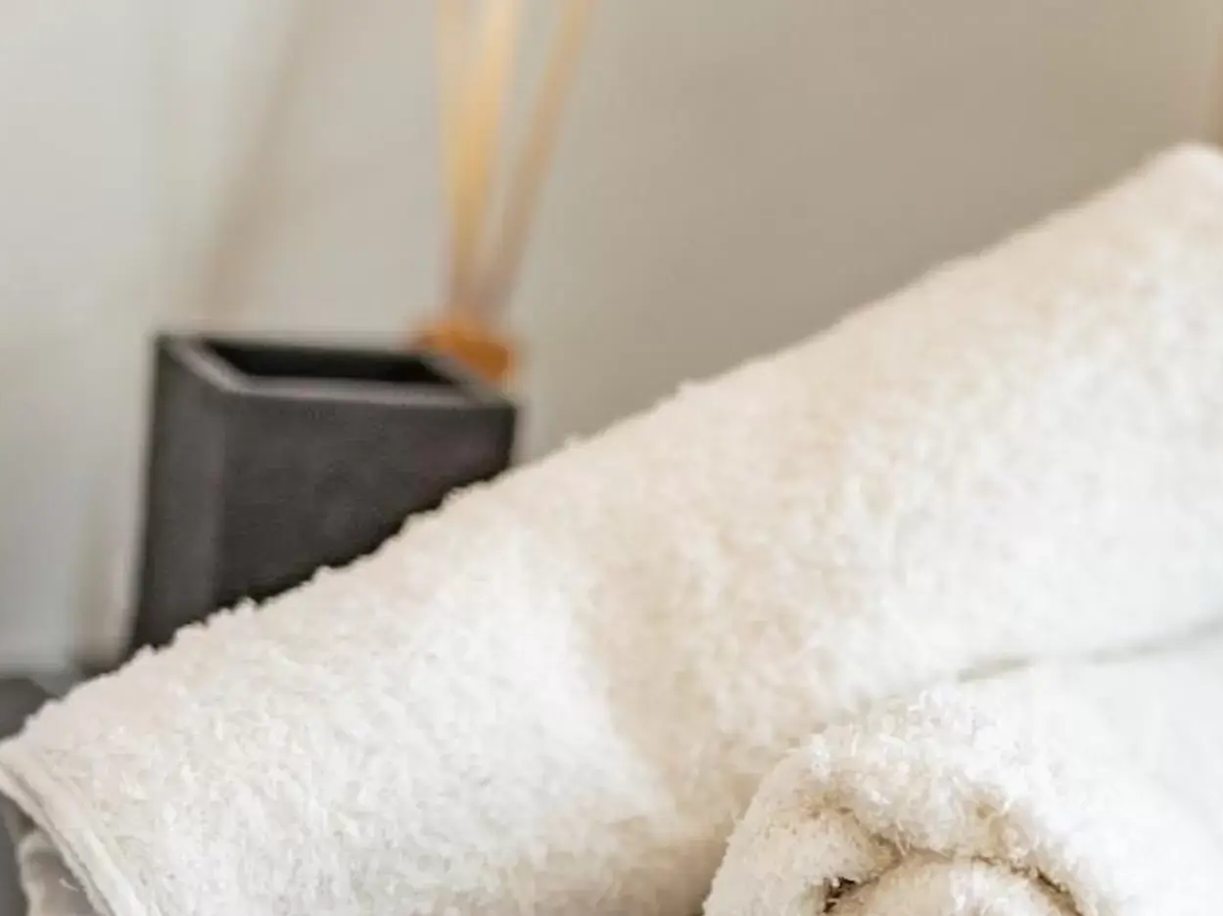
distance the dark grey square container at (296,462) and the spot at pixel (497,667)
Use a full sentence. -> The distance of the dark grey square container at (296,462) from the spot at pixel (497,667) is about 0.124 m.
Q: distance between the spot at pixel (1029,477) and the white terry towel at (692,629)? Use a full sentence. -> The white terry towel at (692,629) lies at a distance from the spot at pixel (1029,477) of about 0.082 m.
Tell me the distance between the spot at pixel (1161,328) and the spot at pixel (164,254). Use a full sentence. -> Measured point to point, the spot at pixel (1161,328) and the spot at pixel (164,254) are 0.281 m apart.
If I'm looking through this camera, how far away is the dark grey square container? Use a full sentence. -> The range from the camera to the dark grey square container is 1.023 m.
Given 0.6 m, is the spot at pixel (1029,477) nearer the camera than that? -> No.
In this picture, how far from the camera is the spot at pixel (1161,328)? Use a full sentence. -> The estimated depth of the spot at pixel (1161,328) from the camera is 0.993 m.
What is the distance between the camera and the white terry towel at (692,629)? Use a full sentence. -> The white terry towel at (692,629) sits 0.947 m from the camera.
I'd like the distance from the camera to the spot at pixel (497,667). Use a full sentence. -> Relative to the camera, the spot at pixel (497,667) sits at a depth of 0.930 m.
